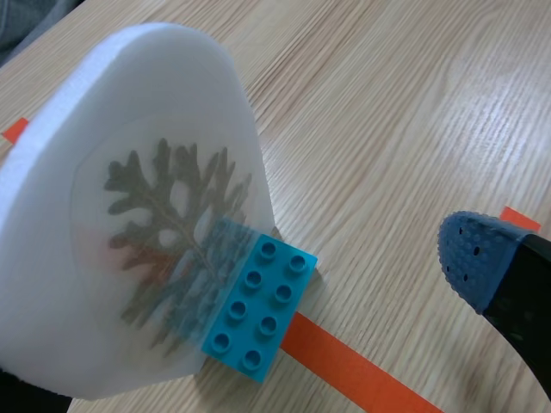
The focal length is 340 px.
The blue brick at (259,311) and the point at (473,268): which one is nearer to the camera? point at (473,268)
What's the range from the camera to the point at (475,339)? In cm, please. 16.5
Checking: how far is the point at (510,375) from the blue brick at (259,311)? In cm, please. 12.2
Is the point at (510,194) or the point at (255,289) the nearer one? point at (255,289)
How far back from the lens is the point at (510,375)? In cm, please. 15.8
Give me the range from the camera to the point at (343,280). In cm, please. 18.4
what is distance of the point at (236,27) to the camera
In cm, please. 26.8
